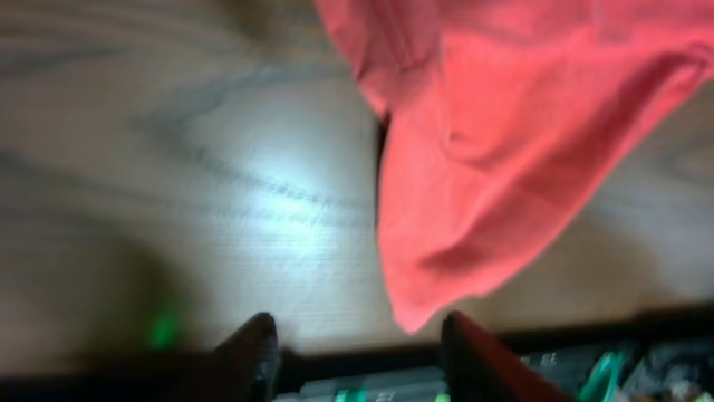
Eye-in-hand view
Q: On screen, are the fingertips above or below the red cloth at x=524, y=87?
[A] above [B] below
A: B
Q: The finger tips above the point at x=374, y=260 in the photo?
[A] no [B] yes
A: A
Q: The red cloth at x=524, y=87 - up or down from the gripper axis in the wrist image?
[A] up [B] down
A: A
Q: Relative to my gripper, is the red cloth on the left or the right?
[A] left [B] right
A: B
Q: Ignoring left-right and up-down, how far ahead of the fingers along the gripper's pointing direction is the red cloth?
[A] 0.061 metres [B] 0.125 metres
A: B
